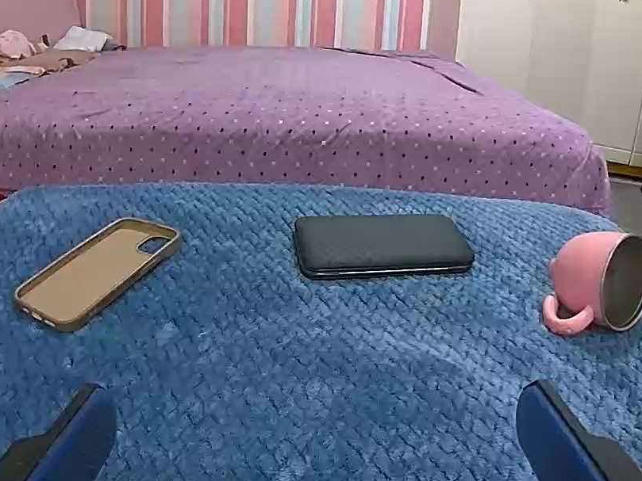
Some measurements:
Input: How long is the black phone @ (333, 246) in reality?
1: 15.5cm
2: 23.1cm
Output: 1
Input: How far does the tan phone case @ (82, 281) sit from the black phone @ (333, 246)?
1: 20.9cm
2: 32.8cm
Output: 1
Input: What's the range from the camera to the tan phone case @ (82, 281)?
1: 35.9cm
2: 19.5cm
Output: 1
